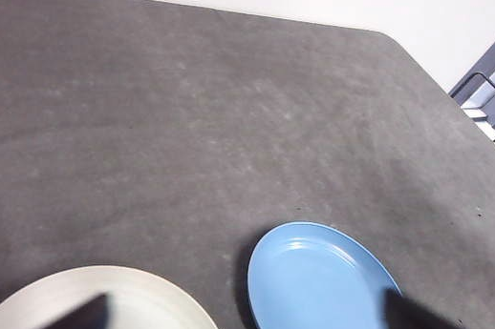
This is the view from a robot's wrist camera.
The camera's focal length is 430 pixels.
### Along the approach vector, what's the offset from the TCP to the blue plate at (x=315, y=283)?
Looks like 0.313 m.

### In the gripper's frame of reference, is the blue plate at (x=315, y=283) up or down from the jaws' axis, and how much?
It's 0.187 m down.

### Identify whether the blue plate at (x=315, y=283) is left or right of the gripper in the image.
My answer: right.

